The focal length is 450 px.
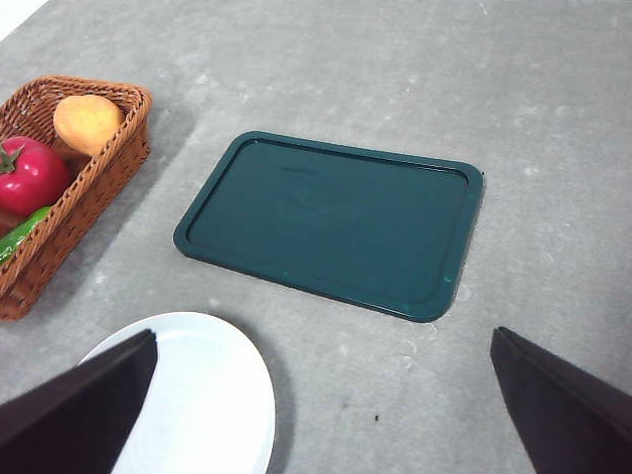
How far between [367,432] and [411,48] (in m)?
0.44

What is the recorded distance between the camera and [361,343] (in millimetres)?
356

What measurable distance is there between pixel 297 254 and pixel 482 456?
0.21 meters

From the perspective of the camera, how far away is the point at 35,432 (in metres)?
0.08

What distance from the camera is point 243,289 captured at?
0.41 metres

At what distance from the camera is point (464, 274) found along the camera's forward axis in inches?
14.61

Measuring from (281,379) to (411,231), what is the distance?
6.54 inches

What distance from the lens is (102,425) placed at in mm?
99

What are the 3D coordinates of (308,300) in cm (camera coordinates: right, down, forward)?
(-0.6, 5.4, 38.7)

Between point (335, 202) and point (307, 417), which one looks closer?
point (307, 417)

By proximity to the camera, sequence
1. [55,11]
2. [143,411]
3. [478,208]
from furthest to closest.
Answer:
[55,11], [478,208], [143,411]

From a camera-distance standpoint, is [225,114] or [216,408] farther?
[225,114]

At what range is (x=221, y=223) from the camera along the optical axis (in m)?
0.45

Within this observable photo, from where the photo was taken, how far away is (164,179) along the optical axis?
50.8cm

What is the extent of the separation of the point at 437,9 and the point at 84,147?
0.46 m

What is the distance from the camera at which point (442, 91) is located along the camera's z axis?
49.7cm

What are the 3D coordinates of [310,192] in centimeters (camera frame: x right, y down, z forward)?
(-0.5, -4.4, 44.8)

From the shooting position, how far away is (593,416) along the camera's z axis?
0.08m

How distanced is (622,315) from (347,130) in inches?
11.97

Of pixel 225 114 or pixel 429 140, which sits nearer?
pixel 429 140

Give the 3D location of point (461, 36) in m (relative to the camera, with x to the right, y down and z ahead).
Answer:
(0.174, -0.240, 0.542)

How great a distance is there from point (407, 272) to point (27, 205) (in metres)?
0.39

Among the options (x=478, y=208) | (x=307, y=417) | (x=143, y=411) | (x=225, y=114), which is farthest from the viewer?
(x=225, y=114)
